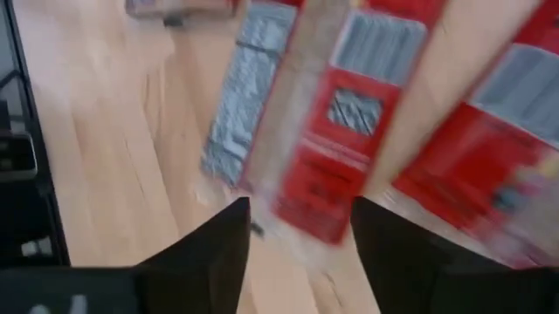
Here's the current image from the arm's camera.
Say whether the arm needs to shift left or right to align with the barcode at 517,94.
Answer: Right.
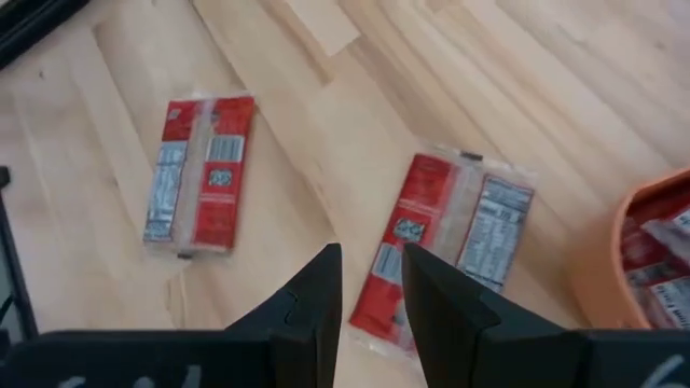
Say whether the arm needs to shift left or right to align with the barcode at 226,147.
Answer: Left.
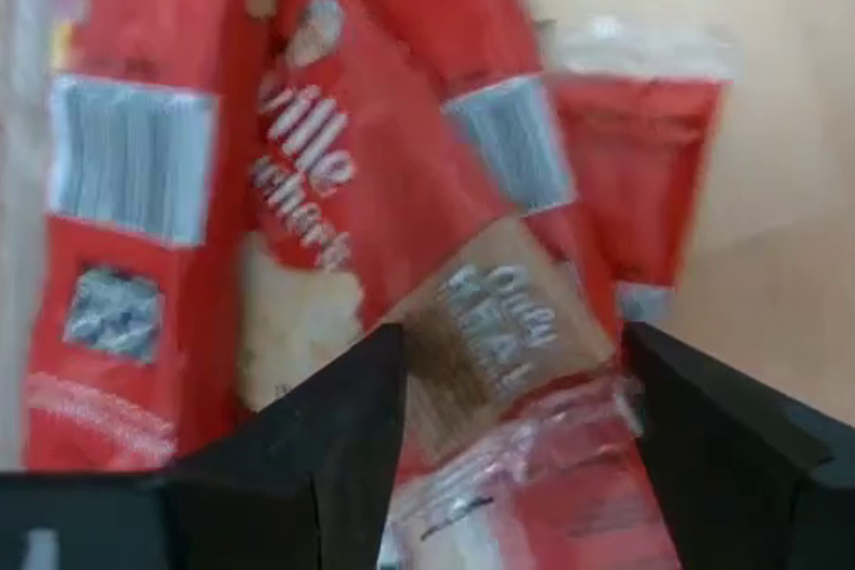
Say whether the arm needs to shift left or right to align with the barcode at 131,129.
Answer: Left.
